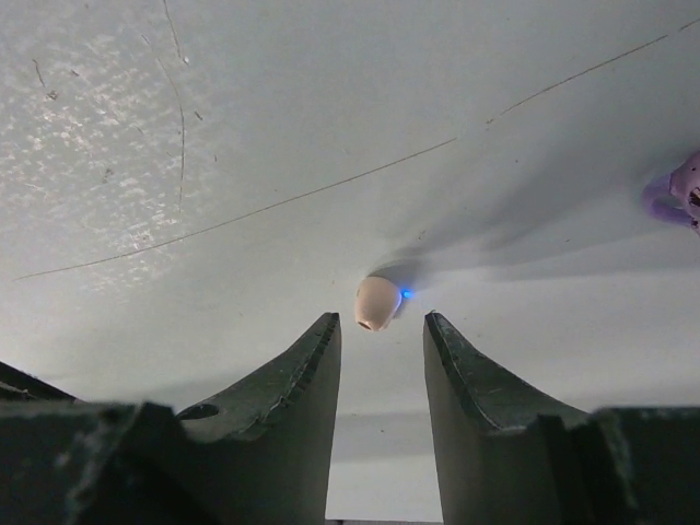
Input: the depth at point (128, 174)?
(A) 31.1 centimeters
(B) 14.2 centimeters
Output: B
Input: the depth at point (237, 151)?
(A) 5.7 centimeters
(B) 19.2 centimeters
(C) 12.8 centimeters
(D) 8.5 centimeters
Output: C
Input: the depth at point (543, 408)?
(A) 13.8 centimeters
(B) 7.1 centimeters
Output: B
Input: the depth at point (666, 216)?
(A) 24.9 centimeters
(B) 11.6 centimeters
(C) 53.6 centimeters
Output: B
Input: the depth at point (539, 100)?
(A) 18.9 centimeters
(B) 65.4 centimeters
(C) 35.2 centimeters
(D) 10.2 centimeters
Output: D
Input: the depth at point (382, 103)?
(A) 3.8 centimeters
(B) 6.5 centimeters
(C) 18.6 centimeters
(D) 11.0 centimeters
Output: D
